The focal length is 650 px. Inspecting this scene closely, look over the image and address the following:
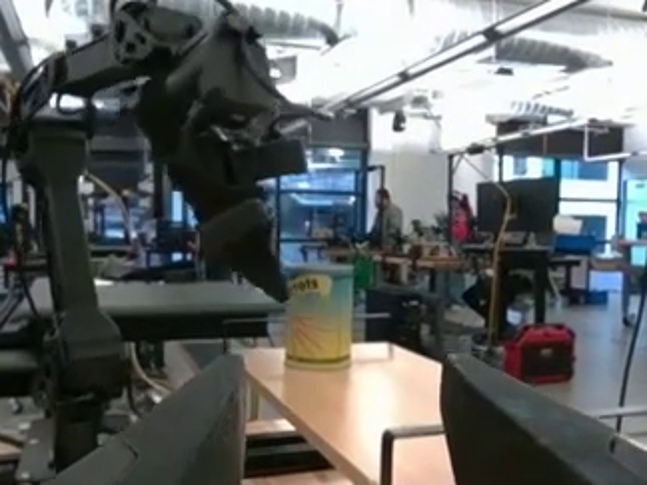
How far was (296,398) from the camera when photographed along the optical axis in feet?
1.713

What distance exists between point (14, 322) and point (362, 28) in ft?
13.458

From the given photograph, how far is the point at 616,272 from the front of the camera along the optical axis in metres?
5.322

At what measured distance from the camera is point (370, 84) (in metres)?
5.179

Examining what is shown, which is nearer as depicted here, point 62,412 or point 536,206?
point 62,412

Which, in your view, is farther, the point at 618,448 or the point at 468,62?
the point at 468,62

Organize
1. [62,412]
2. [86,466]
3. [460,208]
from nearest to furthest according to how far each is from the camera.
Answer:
[86,466] → [62,412] → [460,208]

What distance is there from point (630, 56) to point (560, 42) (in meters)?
0.628

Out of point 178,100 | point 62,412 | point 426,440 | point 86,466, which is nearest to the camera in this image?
point 86,466

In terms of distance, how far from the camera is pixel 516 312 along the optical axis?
190.06 inches

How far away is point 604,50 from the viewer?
5.356 metres

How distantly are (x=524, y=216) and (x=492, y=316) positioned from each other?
0.753 m

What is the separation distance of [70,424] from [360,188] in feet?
15.023

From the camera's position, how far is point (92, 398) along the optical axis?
68.0 cm

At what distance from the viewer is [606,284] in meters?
5.481

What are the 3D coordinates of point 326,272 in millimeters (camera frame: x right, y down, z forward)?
(2, 30, 627)

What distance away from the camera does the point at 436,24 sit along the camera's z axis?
16.202ft

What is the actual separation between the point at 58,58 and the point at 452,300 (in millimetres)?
4429

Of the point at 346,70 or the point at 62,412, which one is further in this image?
the point at 346,70

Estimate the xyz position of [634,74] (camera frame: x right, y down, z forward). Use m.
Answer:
(2.536, -1.369, 5.462)

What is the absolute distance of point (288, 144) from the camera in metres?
0.551

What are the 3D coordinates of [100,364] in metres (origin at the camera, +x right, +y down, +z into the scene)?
(-0.236, 0.129, 0.667)

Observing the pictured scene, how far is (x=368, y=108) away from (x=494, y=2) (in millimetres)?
1201
